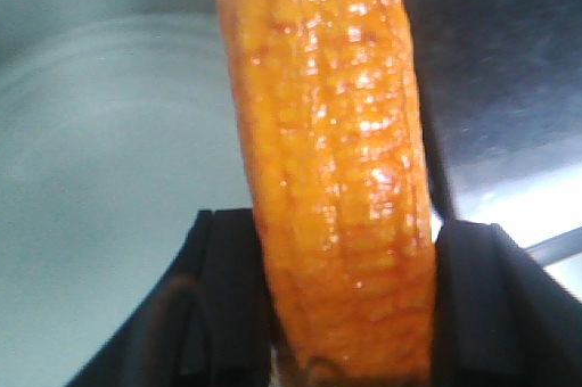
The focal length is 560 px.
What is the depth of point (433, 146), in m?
0.18
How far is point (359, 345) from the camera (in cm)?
9.2
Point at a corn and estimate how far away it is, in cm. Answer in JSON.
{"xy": [314, 26], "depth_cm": 9.0}
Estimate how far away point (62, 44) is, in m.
0.19
